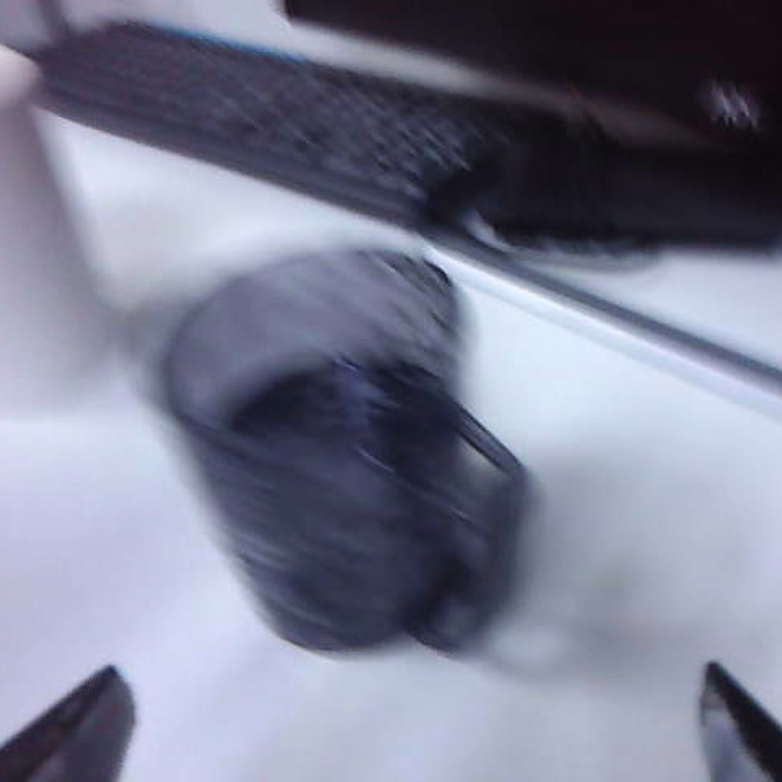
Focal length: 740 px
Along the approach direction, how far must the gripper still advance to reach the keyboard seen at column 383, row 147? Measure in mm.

359 millimeters.

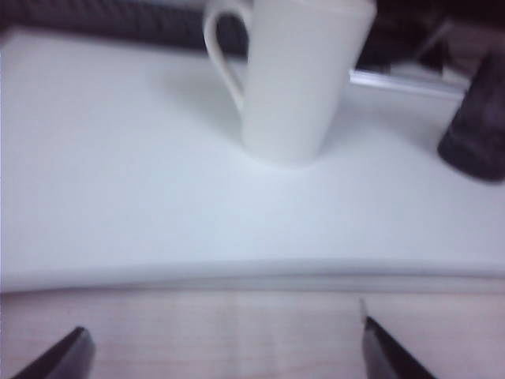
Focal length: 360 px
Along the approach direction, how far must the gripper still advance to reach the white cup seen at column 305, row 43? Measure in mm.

182 millimeters.

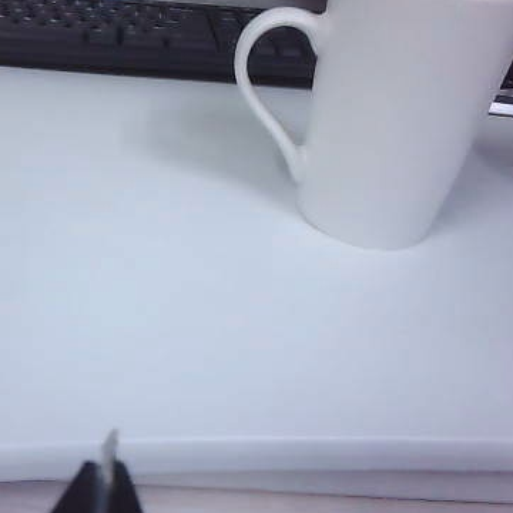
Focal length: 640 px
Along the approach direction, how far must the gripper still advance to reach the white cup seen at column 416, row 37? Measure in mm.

182 millimeters.

